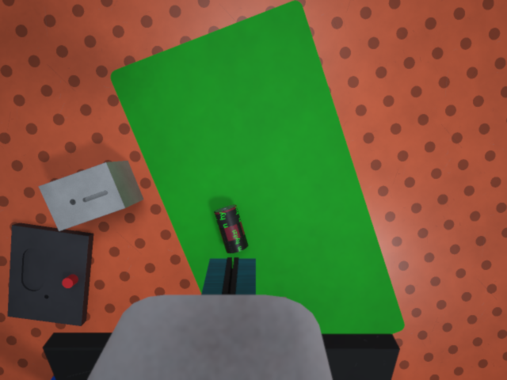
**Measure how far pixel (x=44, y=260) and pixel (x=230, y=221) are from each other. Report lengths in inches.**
11

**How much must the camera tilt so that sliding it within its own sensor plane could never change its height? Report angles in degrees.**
8

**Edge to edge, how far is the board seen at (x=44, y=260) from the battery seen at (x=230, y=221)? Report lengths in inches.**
7

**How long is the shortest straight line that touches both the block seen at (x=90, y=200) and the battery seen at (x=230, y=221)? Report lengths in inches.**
4

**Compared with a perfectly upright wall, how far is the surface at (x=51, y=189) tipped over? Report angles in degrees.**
90

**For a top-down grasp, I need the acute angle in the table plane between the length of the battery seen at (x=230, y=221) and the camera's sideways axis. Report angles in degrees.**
74

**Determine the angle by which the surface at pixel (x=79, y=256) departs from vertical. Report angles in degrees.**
90

